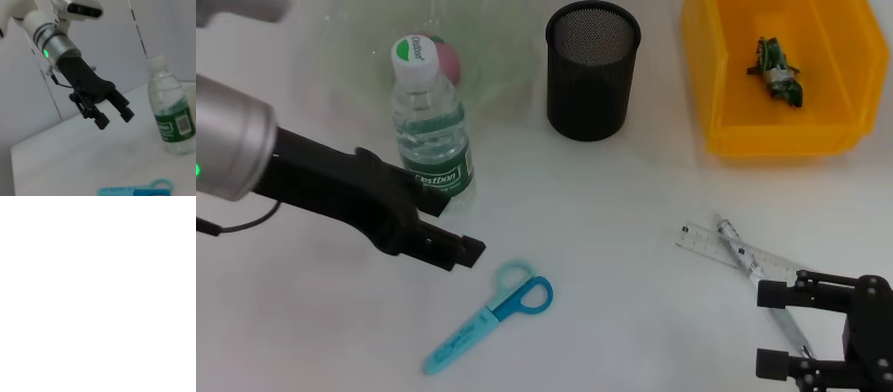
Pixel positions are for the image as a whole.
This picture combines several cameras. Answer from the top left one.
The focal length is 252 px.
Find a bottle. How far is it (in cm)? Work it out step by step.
Pixel: (172, 116)
Opposite edges: (155, 57), (184, 154)
Size in pixels = √((184 - 155)² + (154 - 57)²) = 101 px
Physical size ≈ 17.5 cm
Distance from the camera = focal length · physical size / size in pixels = 252 · 17.5 / 101 = 43.7 cm
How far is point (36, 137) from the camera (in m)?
0.891
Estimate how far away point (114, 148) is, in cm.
56.8
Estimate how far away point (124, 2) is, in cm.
97.7
